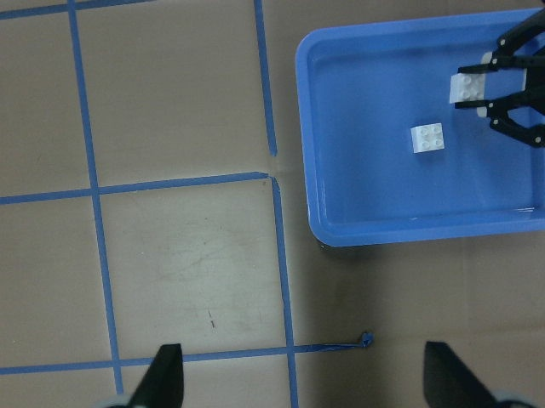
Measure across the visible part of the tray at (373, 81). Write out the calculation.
Real size ~ 26.2 cm
Edges: (414, 21), (433, 238)
Size in pixels = sqrt((433 - 414)**2 + (238 - 21)**2) = 218 px
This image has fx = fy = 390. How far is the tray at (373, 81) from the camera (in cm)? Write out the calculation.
Depth = focal length * real size / size in pixels = 390 * 26.2 / 218 = 46.9 cm
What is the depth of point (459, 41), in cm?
49.4
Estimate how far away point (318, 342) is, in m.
0.535
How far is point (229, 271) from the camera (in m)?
0.531
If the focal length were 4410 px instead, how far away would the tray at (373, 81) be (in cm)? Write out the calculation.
Depth = focal length * real size / size in pixels = 4410 * 26.2 / 218 = 530.0 cm
